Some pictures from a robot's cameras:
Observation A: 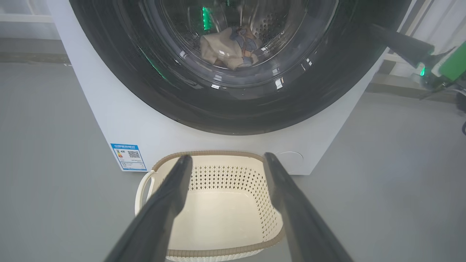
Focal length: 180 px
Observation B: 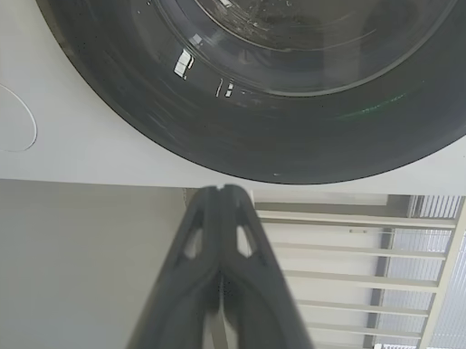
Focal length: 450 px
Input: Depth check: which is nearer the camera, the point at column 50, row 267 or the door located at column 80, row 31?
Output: the door located at column 80, row 31
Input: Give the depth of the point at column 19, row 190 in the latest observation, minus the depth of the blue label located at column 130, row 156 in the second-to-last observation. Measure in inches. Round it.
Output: 10 inches
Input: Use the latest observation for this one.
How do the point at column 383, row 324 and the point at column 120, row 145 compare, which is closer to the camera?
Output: the point at column 120, row 145
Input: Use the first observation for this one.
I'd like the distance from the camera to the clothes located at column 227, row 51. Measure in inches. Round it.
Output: 15 inches
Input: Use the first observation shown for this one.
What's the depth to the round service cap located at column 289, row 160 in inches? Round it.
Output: 19 inches
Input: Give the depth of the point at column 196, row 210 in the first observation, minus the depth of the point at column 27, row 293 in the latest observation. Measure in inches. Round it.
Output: -11 inches
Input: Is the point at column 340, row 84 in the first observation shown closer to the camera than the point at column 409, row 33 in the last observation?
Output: yes
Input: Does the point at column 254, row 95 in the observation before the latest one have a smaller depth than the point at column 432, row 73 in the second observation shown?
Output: yes
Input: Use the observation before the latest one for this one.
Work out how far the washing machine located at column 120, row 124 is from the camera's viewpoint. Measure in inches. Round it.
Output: 15 inches
